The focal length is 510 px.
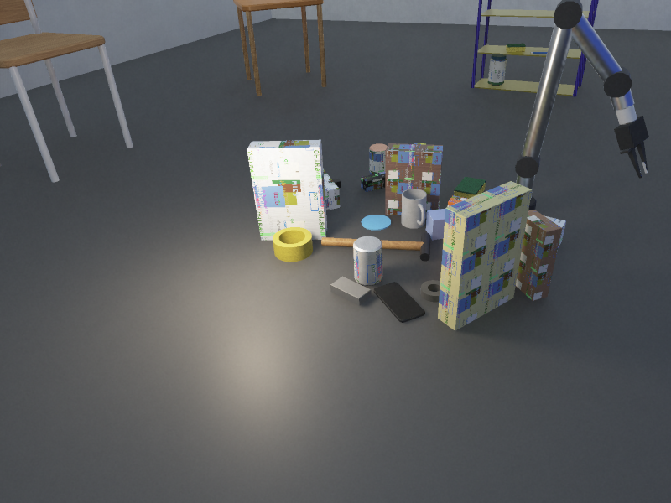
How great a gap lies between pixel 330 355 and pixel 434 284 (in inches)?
13.32

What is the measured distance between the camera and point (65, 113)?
2.365 m

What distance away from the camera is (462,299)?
3.668 ft

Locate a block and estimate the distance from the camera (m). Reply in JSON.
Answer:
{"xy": [351, 290], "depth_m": 1.265}

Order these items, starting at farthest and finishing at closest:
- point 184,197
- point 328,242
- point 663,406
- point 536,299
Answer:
point 184,197, point 328,242, point 536,299, point 663,406

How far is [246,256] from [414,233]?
50.1 centimetres

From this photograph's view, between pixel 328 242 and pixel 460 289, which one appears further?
pixel 328 242

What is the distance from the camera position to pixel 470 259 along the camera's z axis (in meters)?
1.068

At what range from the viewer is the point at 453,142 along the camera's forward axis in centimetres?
211.4

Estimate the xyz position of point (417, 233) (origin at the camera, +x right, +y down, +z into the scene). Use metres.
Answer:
(0.244, -0.054, 1.524)

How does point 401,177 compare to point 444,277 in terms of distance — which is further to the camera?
point 401,177

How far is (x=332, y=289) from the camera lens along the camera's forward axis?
1294 millimetres

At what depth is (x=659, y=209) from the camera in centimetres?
156.9

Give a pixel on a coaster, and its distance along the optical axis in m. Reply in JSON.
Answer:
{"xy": [376, 222], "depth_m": 1.583}

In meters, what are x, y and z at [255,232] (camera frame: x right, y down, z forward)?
(-0.247, -0.058, 1.578)

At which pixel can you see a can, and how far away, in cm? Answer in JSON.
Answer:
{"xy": [367, 261], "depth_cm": 127.1}

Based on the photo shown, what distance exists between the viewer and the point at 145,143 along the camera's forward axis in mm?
2299

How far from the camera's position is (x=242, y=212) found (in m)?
1.694

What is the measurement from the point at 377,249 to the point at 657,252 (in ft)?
2.530

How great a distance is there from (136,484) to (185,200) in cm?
109.8
